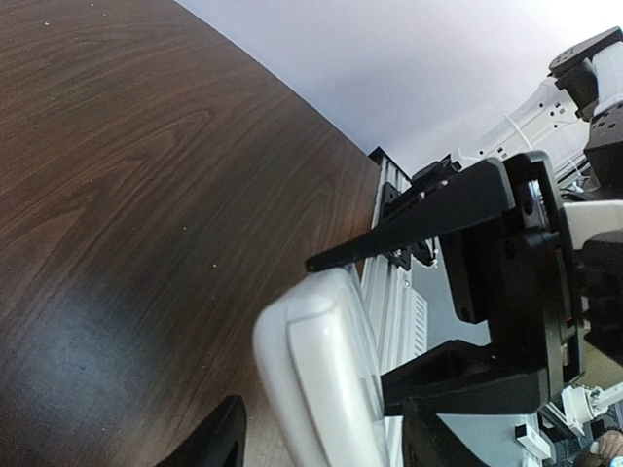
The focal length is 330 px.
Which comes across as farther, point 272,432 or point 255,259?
point 255,259

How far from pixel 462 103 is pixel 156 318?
64.1cm

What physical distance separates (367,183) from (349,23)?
1.042 feet

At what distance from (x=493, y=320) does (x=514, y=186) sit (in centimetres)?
6.6

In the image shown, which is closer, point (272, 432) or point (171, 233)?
point (272, 432)

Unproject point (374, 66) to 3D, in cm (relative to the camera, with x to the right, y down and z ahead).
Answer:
(10.6, -34.5, 57.2)

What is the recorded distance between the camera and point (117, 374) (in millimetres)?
171

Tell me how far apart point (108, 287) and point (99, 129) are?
0.16 m

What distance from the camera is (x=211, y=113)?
1.248 ft

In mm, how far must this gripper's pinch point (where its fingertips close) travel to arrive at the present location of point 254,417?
155

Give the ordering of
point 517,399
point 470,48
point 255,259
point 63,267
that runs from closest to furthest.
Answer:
point 517,399, point 63,267, point 255,259, point 470,48

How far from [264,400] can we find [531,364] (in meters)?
0.19

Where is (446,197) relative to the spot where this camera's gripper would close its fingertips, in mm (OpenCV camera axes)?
(43, -68, 14)

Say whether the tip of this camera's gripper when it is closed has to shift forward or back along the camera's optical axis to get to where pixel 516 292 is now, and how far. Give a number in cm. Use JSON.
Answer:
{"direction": "forward", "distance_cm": 2.0}

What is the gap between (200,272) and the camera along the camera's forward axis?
10.10 inches

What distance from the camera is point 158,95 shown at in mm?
332

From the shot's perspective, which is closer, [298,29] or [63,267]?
[63,267]

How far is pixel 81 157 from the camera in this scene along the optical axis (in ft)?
0.74

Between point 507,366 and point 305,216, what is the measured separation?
30.8 centimetres

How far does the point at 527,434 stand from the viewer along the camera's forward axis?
42.8cm

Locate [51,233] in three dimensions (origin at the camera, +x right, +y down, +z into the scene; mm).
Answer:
(-195, -7, 182)

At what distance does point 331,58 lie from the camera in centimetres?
57.7

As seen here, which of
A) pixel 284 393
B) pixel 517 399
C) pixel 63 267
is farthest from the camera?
pixel 63 267

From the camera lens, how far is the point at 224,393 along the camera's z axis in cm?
21.4

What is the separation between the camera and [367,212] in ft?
1.65

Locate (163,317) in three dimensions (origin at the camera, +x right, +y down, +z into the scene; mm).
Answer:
(-114, 54, 215)

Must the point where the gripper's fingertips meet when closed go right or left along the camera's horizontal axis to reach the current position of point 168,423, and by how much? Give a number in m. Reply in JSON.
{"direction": "left", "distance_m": 0.099}
